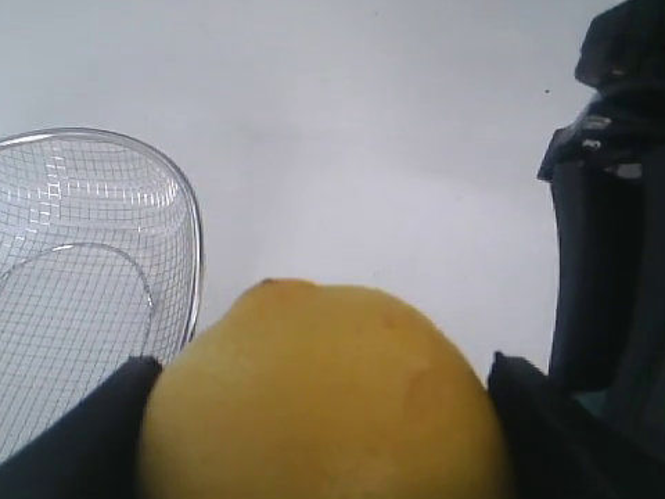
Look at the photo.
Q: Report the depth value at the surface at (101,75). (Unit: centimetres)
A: 55.4
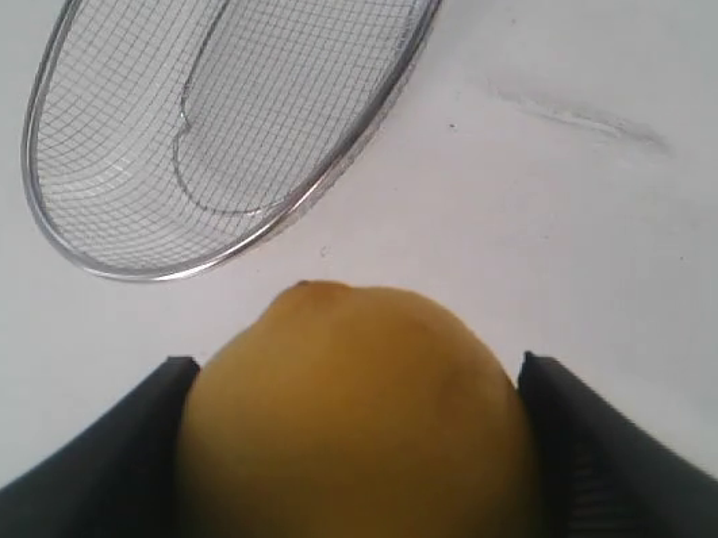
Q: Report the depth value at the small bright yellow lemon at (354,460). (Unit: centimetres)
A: 8.9
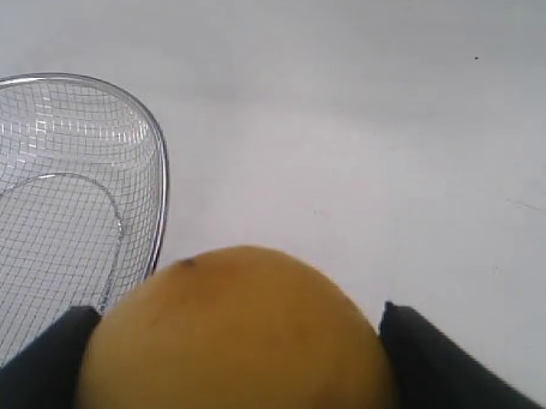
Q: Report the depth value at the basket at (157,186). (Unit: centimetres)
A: 35.5
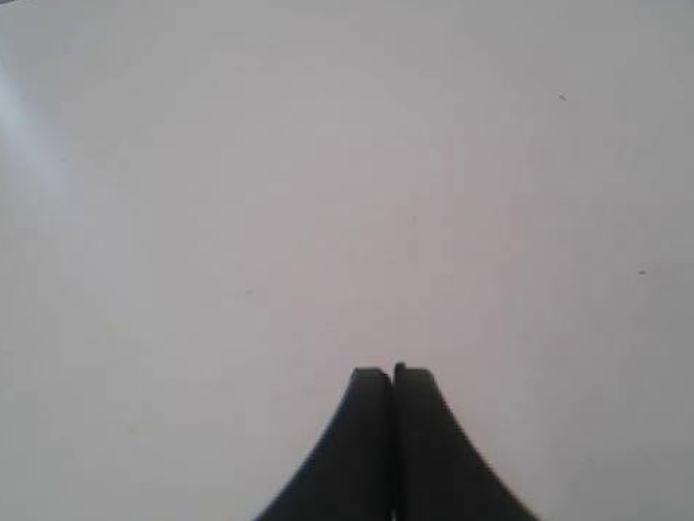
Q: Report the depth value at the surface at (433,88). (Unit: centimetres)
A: 42.0
